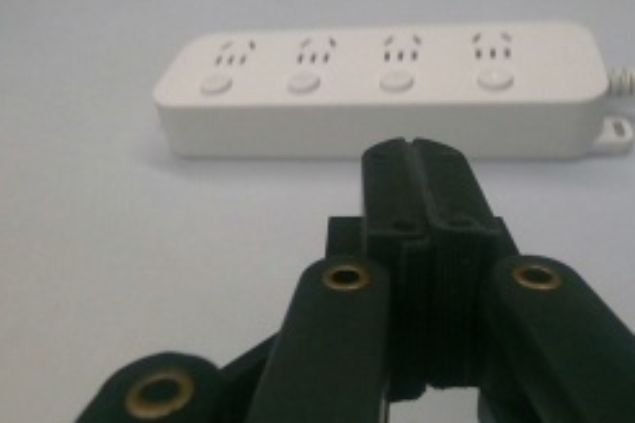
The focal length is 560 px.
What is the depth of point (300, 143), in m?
0.251
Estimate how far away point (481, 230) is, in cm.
7.5
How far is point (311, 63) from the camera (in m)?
0.265
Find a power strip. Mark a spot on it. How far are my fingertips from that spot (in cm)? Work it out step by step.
Where the fingertips would meet: pixel (392, 182), depth ≈ 11.2 cm
Power strip: pixel (486, 88), depth ≈ 23.3 cm
Forward = object depth - fingertip depth = 23.3 - 11.2 = 12.1 cm
Right of the fingertips ≈ 4.9 cm
Down from the fingertips ≈ -3.2 cm
Straight-line distance = √(forward² + right² + down²) = √(12.1² + 4.9² + (-3.2)²) = 13.4 cm
